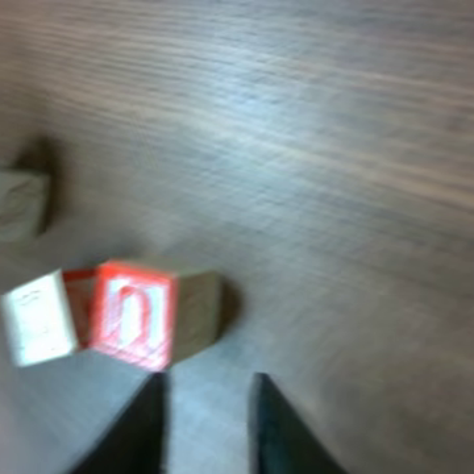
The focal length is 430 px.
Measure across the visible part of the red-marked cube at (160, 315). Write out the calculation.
Actual span ~ 4.3 cm
Edge pixels: (94, 307), (217, 322)
Apparent span = sqrt((217 - 94)**2 + (322 - 307)**2) = 124 px
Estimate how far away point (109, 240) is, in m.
0.18
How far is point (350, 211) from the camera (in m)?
0.13
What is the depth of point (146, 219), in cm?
17.0
